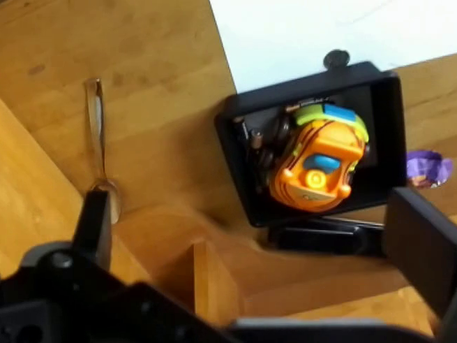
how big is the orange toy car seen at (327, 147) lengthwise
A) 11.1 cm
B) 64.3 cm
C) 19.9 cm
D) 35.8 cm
A

